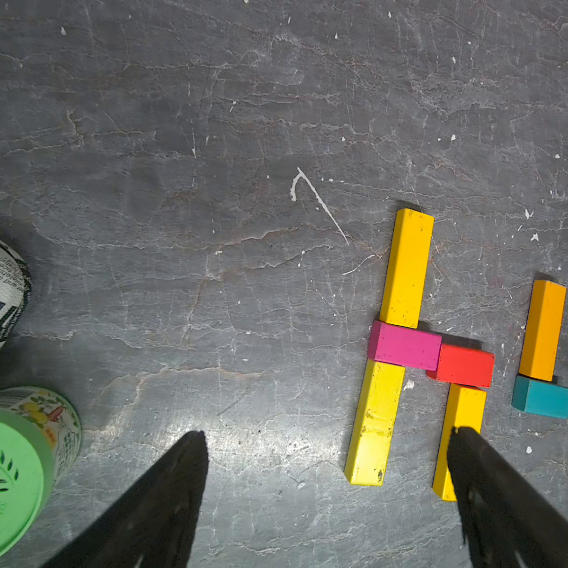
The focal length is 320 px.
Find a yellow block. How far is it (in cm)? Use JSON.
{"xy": [549, 294], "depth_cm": 31.4}
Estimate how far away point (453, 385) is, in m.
0.28
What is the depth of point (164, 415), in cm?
21.6
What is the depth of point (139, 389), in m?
0.21
